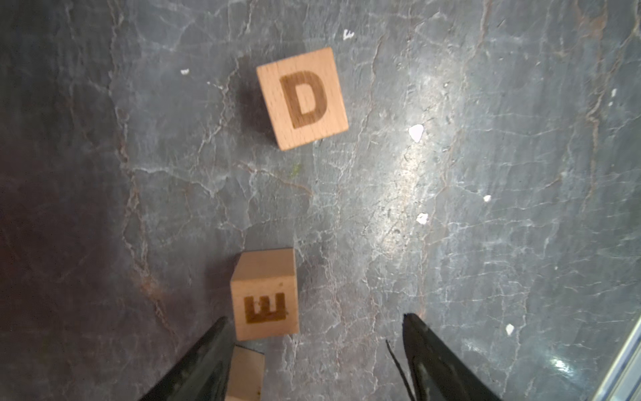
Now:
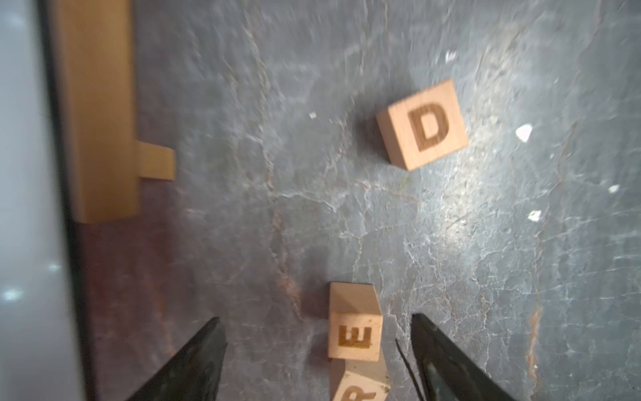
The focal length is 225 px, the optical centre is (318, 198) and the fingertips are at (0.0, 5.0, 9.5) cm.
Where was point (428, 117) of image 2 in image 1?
[303, 88]
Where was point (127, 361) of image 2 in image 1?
out of view
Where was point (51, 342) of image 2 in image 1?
out of view
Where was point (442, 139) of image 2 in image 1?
[319, 117]
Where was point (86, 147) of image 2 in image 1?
out of view
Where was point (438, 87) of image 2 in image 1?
[315, 55]
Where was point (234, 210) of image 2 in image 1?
[69, 183]
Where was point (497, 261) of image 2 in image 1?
[387, 263]
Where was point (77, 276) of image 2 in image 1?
out of view
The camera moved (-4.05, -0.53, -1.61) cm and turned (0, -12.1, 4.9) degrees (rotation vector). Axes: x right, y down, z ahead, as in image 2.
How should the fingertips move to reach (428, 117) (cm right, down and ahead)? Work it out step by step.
Match in image 1: (303, 88)
Lens distortion: small
With the camera's turn undone = (303, 88) rotated by (0, 12.1, -4.9) degrees = (341, 87)
Parallax in x = 341 - 428 = -87 px
Pixels from centre = 341 - 318 = 23 px
Depth = (focal length * move right - pixels from centre * move ahead) / parallax = (225 * (-4.05) - 23 * (-1.61)) / (-87) = (-911.25 - (-37.03)) / (-87) = -874.22 / (-87) = 10.0 cm
Right of the camera ≈ 4.9 cm
Down from the camera ≈ -3.4 cm
From the fingertips = (right, down, depth) - fingertips = (4.9, -3.4, 10.0) - (0.0, 5.0, 9.5) = (4.9, -8.4, 0.5) cm
Would closing now pinch that exact spot? no
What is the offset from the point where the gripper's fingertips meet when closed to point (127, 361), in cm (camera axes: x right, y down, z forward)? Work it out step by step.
Match in image 1: out of view, so can't triangulate
Depth by eye ≈ 17.9 cm
Right of the camera ≈ -15.2 cm
Down from the camera ≈ 12.2 cm
From the fingertips = (right, down, depth) - fingertips = (-15.2, 12.2, 17.9) - (0.0, 5.0, 9.5) = (-15.2, 7.2, 8.4) cm
Would closing now pinch that exact spot? no
